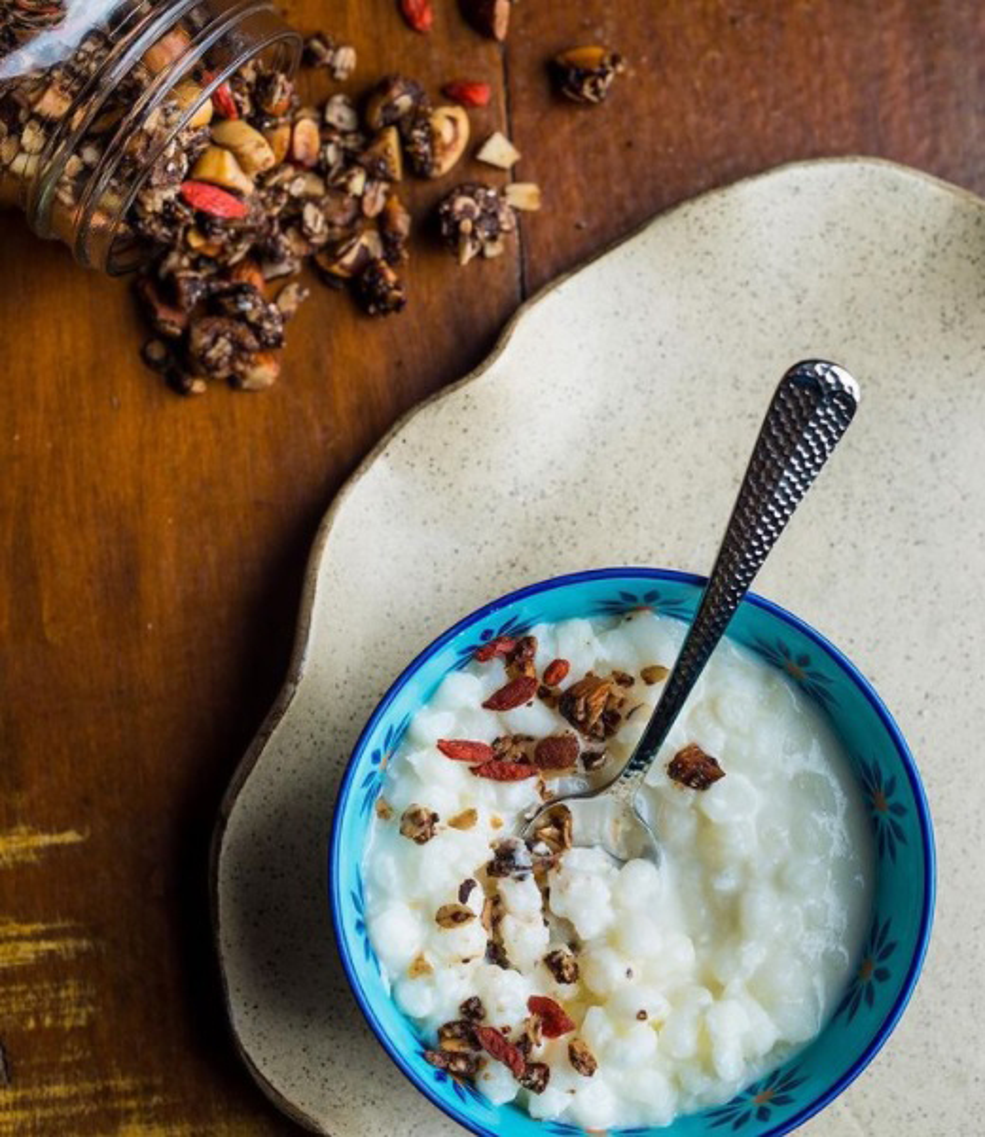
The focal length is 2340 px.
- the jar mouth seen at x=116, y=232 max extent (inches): 2.7
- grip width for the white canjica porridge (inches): 4.0
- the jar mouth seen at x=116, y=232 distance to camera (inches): 20.3
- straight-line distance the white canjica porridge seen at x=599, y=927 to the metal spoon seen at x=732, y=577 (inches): 3.0
